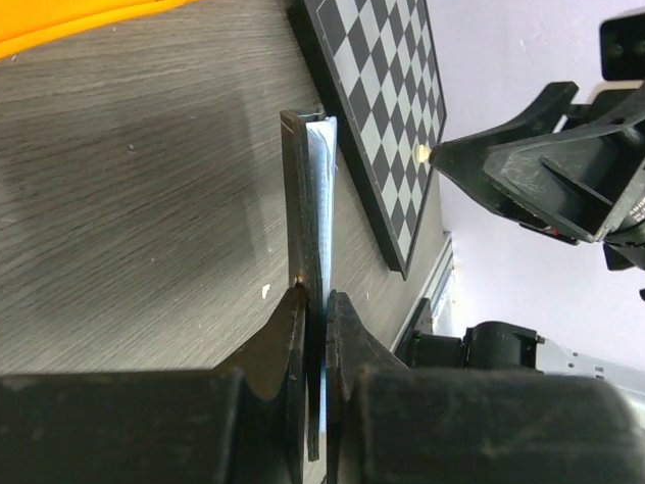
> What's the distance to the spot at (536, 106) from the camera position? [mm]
304 mm
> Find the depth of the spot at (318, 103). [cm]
35.5 cm
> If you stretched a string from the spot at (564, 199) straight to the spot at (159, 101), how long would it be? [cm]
21.9 cm
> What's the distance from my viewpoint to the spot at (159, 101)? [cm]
21.3 cm
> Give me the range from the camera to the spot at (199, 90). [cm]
23.7 cm
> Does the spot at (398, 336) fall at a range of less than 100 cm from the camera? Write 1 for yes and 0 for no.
1
